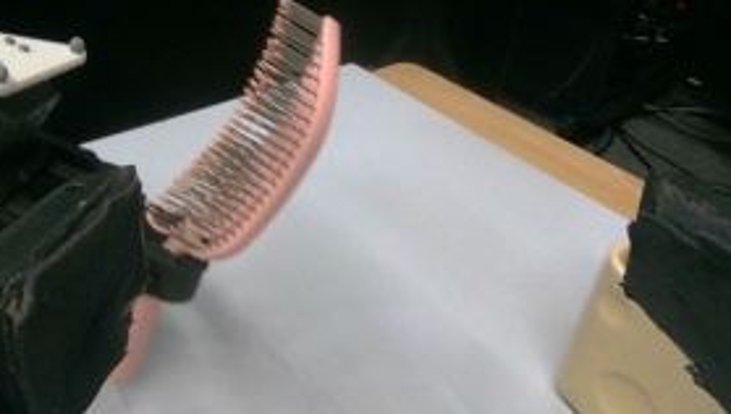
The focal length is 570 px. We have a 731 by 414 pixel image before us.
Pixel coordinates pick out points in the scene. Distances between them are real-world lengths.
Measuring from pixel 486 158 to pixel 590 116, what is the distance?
1205 millimetres

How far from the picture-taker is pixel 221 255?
0.746 ft

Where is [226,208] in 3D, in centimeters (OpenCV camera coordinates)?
(-5.7, 0.0, 23.1)

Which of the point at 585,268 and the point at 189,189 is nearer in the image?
the point at 189,189

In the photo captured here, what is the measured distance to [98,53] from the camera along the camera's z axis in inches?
40.53

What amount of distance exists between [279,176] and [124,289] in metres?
0.13

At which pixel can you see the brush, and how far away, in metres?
[279, 132], 0.218 metres

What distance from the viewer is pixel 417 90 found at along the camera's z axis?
0.69 metres

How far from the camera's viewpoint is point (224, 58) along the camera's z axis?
1249 millimetres

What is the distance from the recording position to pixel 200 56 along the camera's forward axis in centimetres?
119.5

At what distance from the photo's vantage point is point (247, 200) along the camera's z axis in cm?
22.3

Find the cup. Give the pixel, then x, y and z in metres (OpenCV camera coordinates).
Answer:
(637,389), at (0.132, 0.088, 0.294)

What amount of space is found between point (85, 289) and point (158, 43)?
1.16m

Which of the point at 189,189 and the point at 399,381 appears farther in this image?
the point at 399,381

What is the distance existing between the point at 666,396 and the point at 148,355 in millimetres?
283

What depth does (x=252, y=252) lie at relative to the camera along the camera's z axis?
1.393ft

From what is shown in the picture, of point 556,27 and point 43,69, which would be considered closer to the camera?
point 43,69

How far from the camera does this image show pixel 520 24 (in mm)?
1505

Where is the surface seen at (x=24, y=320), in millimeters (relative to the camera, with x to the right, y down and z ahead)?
(-36, 12, 59)
